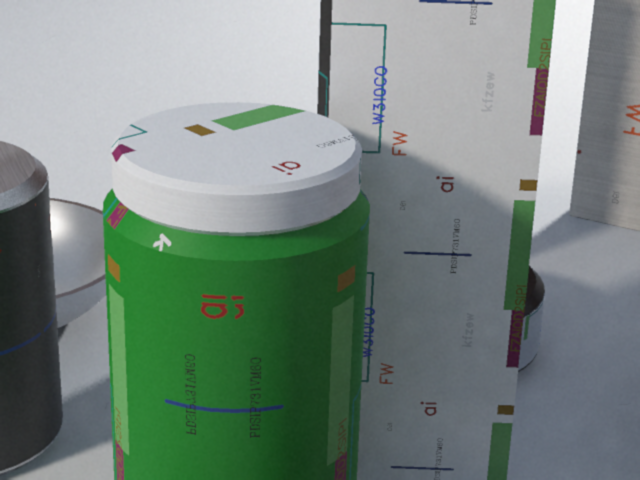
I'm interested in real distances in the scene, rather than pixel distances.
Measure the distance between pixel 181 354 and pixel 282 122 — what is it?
79mm

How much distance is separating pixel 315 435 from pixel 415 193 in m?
0.09

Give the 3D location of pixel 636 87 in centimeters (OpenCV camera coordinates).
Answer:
(16.1, -7.8, 67.9)

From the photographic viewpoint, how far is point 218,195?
0.36 m

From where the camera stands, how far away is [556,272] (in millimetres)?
659

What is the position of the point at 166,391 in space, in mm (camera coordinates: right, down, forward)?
(-44, 44, 384)

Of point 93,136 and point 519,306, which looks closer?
point 519,306

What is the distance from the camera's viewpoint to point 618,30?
0.67 meters

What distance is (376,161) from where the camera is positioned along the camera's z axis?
16.96 inches

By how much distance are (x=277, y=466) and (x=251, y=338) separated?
0.147 ft

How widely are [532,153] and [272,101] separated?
0.47m

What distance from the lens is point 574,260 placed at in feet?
2.21

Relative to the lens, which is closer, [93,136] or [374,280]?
[374,280]

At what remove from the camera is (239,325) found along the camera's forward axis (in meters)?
0.37

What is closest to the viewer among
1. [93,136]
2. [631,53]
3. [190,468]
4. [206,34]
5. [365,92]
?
[190,468]

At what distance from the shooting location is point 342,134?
39.7 cm

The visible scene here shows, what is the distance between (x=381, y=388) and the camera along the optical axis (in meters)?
0.47
